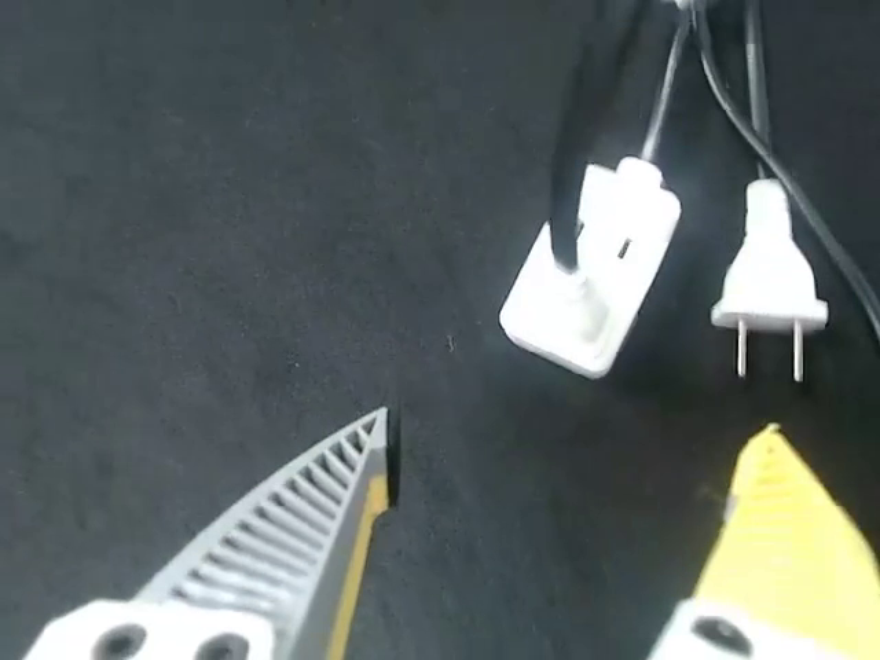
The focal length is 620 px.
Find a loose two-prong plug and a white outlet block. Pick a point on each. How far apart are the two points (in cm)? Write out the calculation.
Loose two-prong plug: at (769, 282), depth ≈ 15.0 cm
White outlet block: at (591, 275), depth ≈ 15.6 cm
Gap across the image ≈ 4.0 cm
Depth gap = 15.6 - 15.0 = 0.6 cm
Straight-line distance = √(gap across the image² + depth gap²) = √(4.0² + 0.6²) = 4.0 cm
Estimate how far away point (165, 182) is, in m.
0.193
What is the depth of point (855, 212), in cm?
15.7
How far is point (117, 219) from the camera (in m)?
0.194
